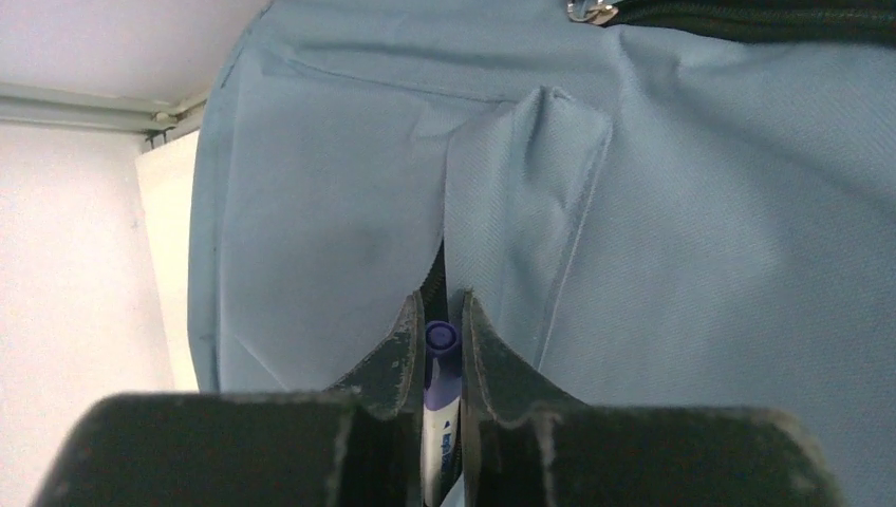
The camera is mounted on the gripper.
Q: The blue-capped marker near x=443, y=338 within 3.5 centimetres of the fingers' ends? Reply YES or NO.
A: YES
